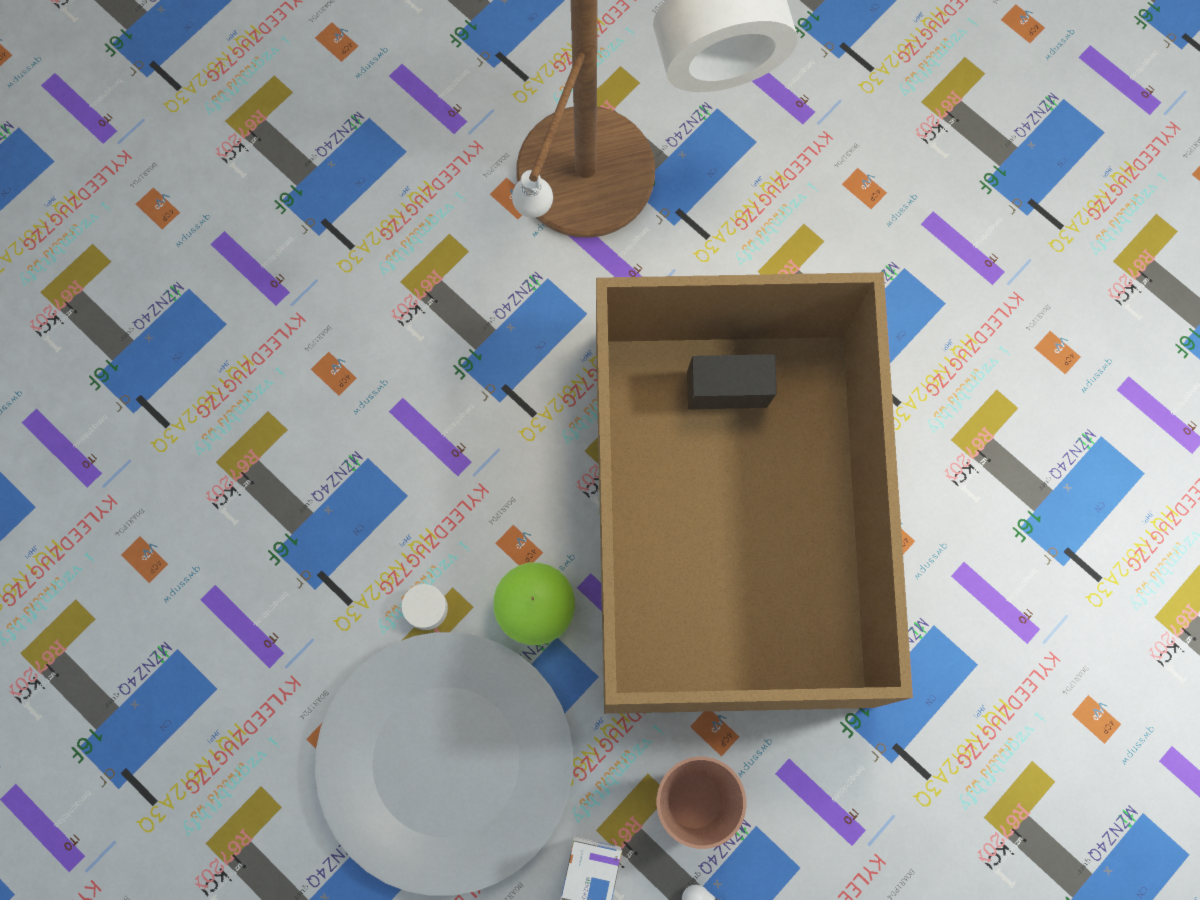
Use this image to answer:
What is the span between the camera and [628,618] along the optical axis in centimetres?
141.6

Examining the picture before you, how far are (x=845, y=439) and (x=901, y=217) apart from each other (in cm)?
24.6

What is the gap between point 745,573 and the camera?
1.43m

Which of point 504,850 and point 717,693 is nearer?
point 717,693

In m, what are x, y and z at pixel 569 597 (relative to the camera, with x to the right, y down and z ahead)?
(-0.029, 0.138, 1.369)

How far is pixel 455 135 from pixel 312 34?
193mm

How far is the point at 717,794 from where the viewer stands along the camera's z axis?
1379 mm

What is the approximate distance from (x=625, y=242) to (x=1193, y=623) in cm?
67.6

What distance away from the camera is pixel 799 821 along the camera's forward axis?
1378mm

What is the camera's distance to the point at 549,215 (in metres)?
1.50

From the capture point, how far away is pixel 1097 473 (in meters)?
1.45

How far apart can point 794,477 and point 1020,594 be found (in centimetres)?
24.7

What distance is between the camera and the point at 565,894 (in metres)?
1.27

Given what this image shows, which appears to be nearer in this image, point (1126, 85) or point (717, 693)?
point (717, 693)

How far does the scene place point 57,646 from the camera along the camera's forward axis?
1.41m

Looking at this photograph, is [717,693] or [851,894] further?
[851,894]

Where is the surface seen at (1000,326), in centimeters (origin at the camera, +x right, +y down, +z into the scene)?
(40.8, -12.6, 148.7)
